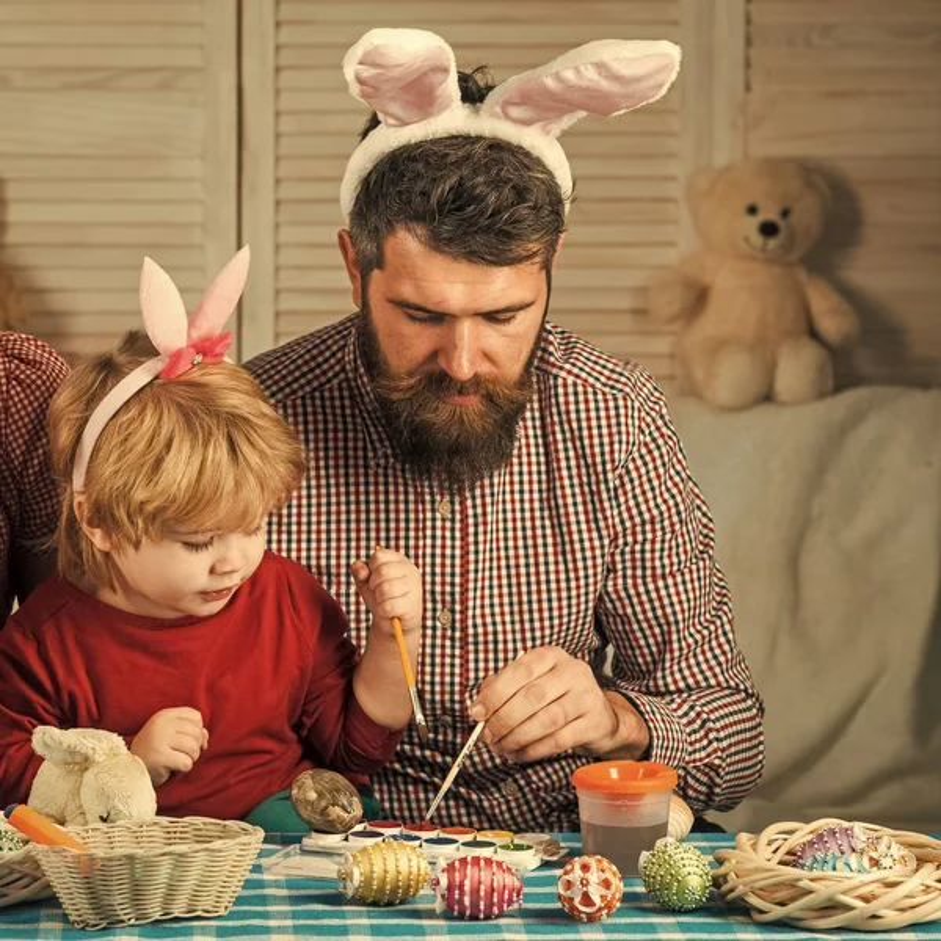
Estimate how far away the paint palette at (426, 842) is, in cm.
229.0
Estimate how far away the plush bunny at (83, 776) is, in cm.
222.0
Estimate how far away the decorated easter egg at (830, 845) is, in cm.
218.3
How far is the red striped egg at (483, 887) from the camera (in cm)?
214.9
